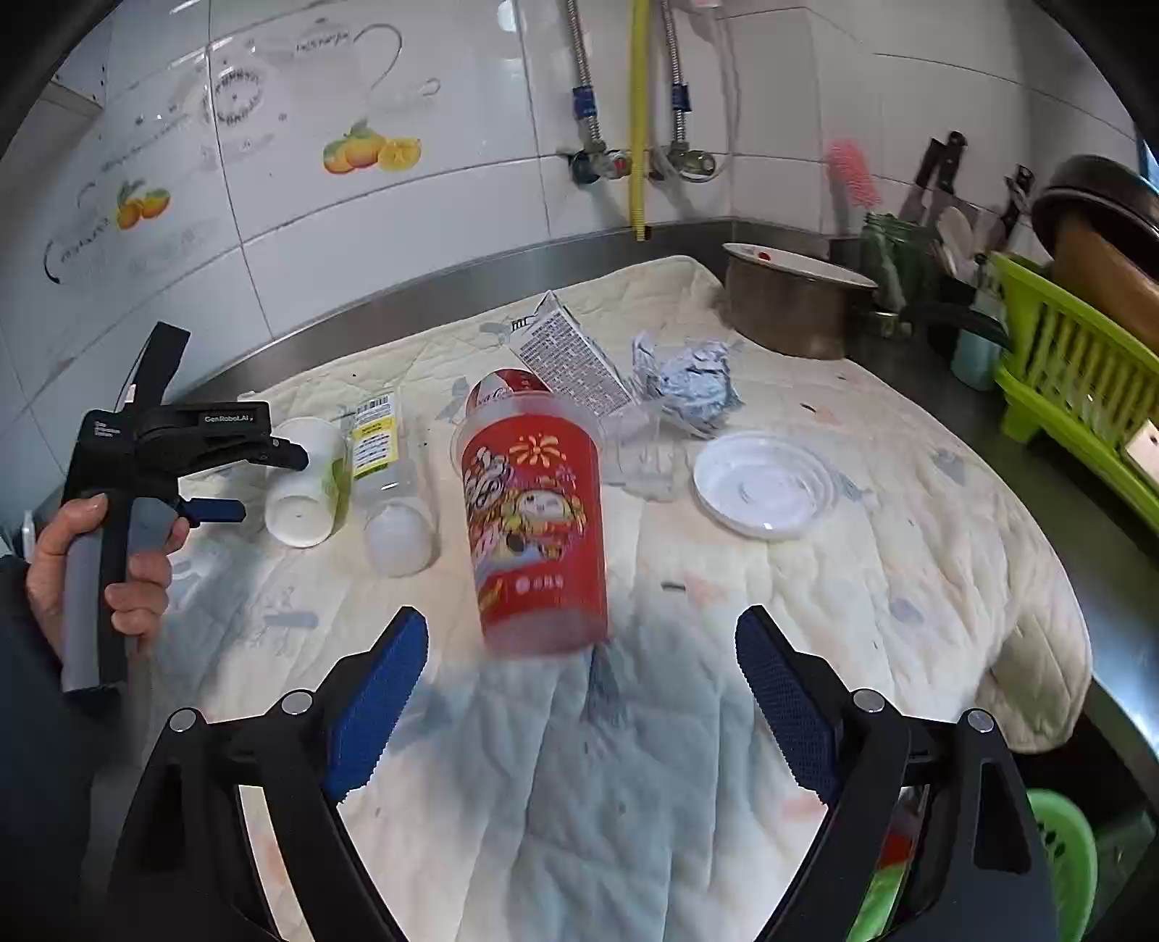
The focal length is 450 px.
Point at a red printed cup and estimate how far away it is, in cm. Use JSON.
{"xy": [540, 522], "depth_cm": 19.2}
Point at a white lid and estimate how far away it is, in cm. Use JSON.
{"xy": [765, 486], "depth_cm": 27.3}
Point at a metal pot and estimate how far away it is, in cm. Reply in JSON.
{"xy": [794, 309], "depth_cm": 39.1}
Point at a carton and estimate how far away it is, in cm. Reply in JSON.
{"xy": [573, 356], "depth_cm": 27.5}
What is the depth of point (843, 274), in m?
0.421
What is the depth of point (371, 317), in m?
0.383
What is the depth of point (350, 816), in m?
0.146
